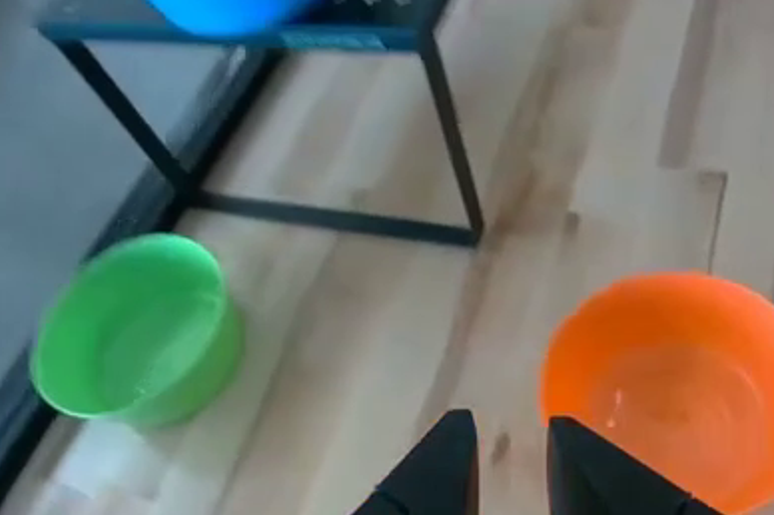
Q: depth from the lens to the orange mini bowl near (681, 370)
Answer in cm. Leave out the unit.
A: 32.9
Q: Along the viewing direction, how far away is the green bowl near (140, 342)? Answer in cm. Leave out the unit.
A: 40.9
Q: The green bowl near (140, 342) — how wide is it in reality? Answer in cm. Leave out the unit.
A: 11.8
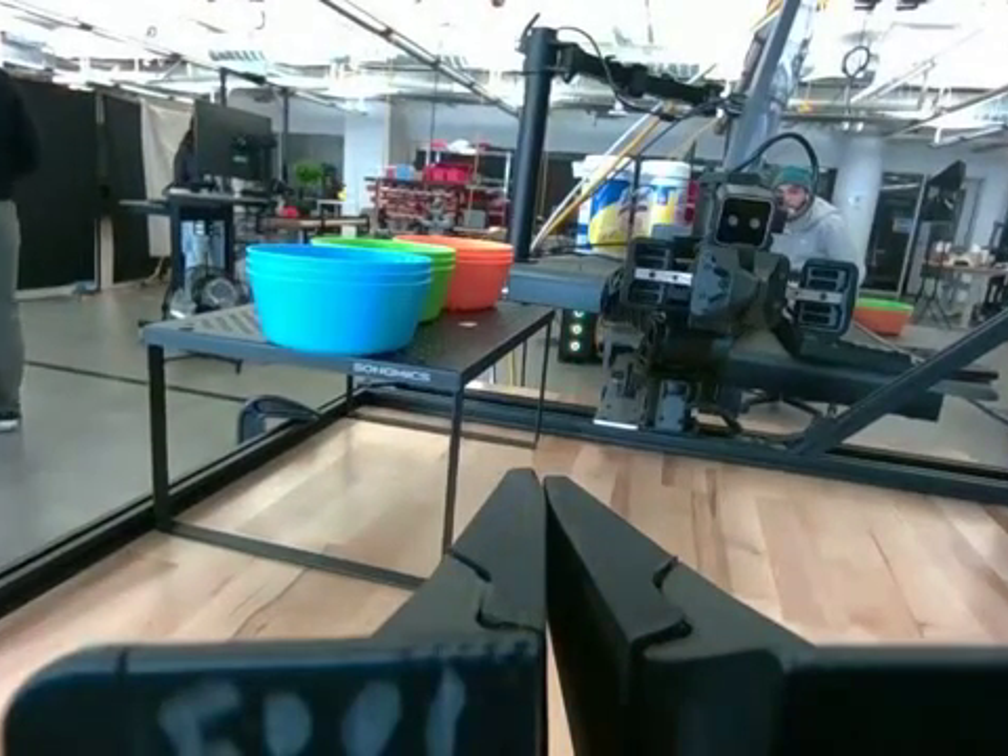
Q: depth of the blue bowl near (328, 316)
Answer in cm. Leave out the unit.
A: 42.6
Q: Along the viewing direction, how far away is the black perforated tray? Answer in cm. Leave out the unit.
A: 50.4
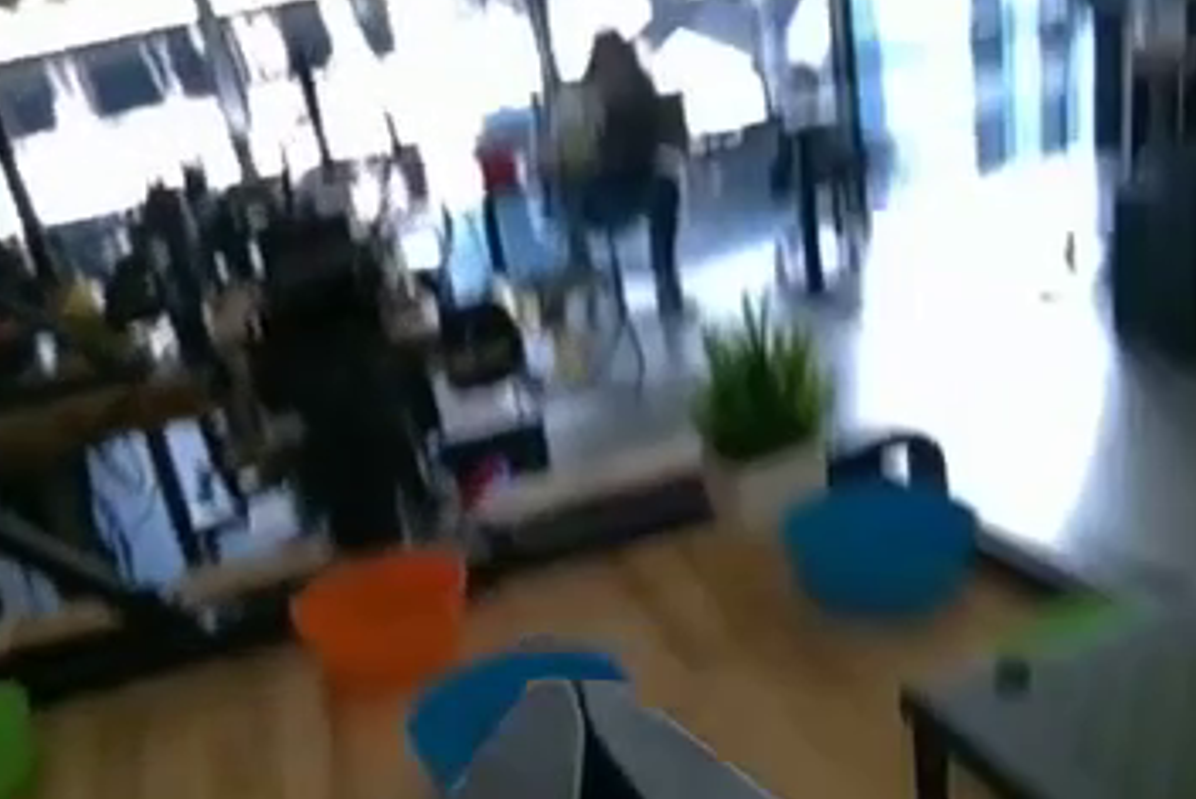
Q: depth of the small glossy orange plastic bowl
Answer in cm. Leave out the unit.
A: 73.8
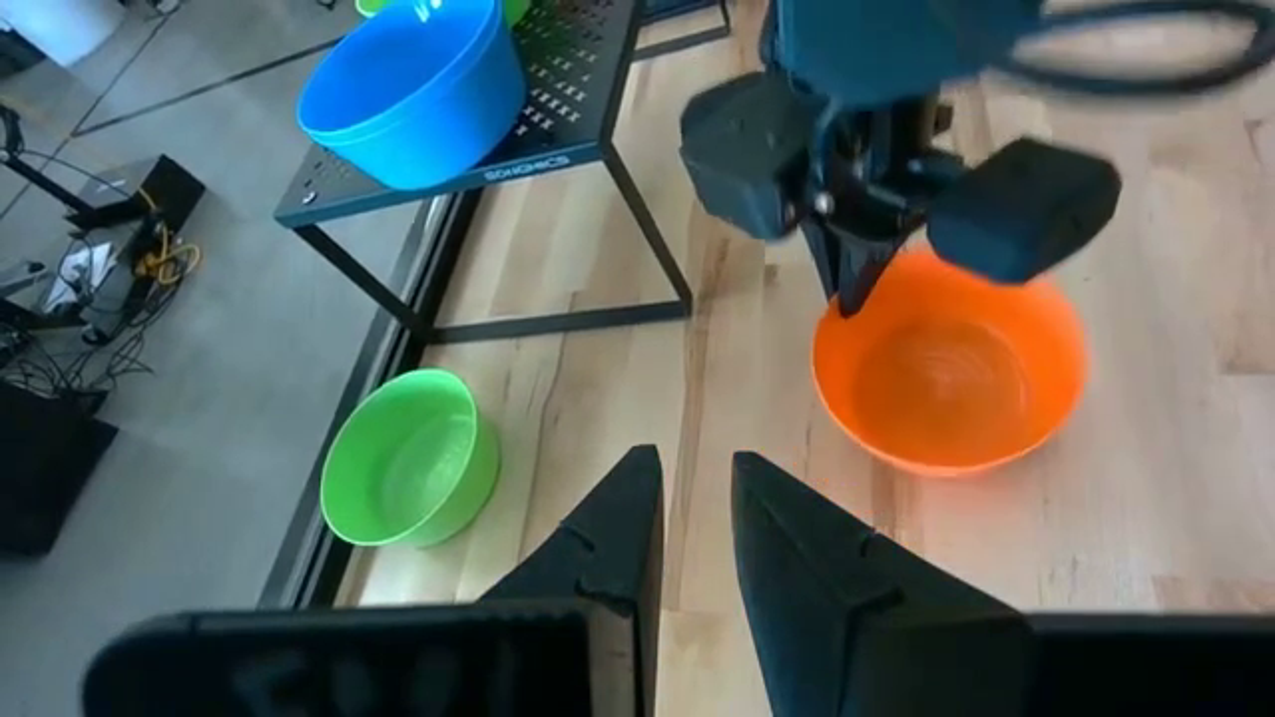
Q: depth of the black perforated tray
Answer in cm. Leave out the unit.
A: 37.1
